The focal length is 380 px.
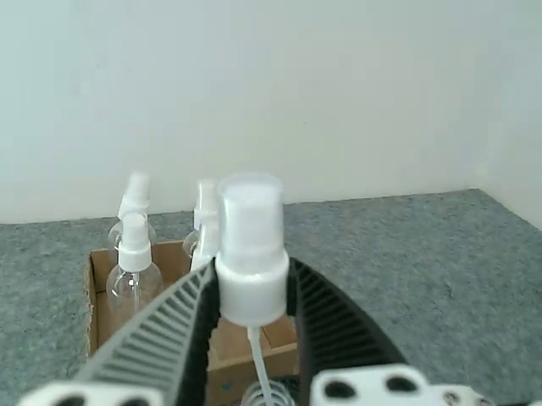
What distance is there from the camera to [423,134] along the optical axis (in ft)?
2.157

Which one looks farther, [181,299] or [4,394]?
[4,394]

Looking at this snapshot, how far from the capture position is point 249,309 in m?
0.120

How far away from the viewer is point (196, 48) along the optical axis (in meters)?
0.472

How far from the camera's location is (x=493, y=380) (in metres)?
0.400

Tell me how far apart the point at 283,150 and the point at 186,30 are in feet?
0.722

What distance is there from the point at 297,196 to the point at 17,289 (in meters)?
0.417

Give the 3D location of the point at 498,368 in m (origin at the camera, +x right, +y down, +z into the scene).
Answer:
(0.247, 0.174, 0.413)

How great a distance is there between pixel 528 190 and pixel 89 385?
793 mm

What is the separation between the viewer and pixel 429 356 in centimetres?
41.7

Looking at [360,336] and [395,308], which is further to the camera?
[395,308]

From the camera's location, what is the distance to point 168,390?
2.91 inches

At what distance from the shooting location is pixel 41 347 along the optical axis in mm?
374

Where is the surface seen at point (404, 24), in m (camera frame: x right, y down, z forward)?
(0.186, -0.253, 0.530)

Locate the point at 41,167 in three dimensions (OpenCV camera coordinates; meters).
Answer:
(-0.294, -0.051, 0.493)

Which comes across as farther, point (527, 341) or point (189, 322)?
point (527, 341)

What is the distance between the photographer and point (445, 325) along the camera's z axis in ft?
1.498

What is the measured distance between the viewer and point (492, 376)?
1.324 ft

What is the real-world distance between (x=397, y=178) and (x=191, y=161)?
382 mm

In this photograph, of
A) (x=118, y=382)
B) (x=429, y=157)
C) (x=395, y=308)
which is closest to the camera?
(x=118, y=382)

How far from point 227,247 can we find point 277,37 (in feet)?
1.451

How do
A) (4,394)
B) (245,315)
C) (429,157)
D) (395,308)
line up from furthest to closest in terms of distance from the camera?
(429,157), (395,308), (4,394), (245,315)

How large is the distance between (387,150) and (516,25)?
0.866 ft
